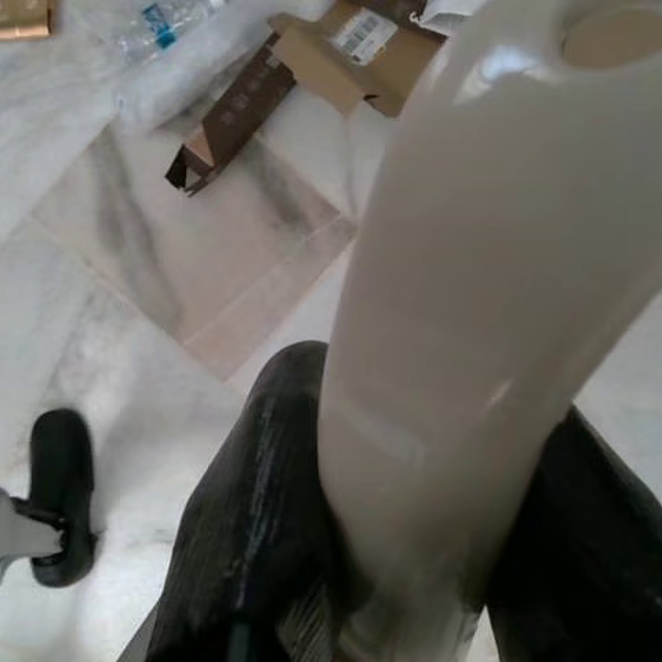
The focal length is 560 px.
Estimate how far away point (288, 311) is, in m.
0.69
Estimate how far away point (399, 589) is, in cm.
6.4
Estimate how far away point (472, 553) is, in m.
0.06
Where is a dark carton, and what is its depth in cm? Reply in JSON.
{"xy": [226, 123], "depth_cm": 65.6}
